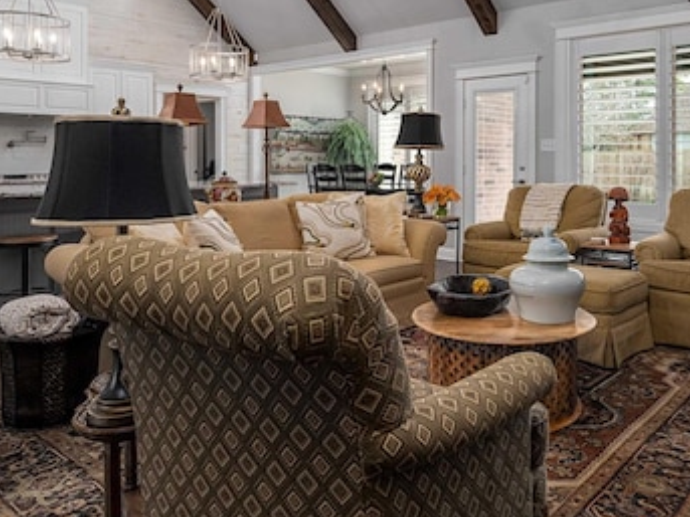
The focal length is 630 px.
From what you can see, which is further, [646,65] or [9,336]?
[646,65]

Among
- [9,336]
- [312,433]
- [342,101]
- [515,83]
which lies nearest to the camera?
[312,433]

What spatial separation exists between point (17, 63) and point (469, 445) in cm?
695

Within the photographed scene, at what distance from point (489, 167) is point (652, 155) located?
5.86 feet

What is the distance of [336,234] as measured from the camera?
4.17 m

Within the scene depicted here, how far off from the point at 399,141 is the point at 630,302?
8.09ft

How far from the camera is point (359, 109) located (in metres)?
12.2

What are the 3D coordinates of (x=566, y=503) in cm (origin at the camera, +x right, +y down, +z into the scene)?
(74, 80, 214)

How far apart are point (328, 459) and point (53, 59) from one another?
16.7 feet

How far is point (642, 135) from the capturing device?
5343mm

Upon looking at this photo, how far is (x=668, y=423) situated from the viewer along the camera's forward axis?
106 inches

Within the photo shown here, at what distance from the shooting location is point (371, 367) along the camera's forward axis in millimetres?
1051

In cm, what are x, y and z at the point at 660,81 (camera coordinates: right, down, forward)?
(279, -156, 514)

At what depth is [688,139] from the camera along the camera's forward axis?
16.6 feet

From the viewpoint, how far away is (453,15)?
659cm

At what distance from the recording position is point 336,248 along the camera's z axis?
416 centimetres

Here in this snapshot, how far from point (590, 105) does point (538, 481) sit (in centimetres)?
481

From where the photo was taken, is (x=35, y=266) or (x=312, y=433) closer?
(x=312, y=433)

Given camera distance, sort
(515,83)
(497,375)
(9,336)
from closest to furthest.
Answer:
(497,375) → (9,336) → (515,83)

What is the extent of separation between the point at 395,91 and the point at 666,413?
373 inches

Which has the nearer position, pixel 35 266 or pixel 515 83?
pixel 35 266

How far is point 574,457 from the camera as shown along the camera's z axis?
2.44 meters

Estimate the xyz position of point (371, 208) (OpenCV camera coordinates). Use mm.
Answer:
(195, -370, 4459)
